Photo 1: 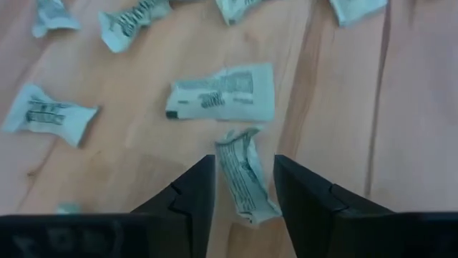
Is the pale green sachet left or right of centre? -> left
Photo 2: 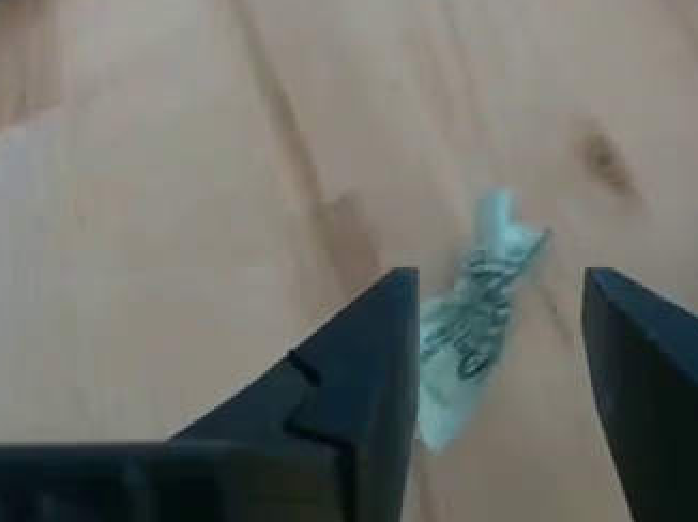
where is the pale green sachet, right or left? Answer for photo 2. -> right
